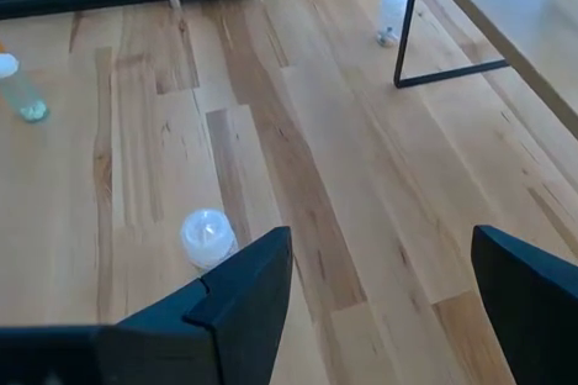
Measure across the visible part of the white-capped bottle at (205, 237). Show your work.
True span: about 3.1 cm
Edge pixels: (185, 247), (231, 227)
Span in the image = sqrt((231 - 185)^2 + (247 - 227)^2) = 50 px
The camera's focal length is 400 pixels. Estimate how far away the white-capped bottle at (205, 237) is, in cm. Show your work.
Depth = focal length * true span / span in the image = 400 * 3.1 / 50 = 24.8 cm
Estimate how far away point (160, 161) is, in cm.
36.6
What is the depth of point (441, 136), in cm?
40.7
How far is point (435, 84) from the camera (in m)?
0.45
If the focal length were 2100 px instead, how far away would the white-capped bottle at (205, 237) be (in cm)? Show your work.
Depth = focal length * true span / span in the image = 2100 * 3.1 / 50 = 130.2 cm
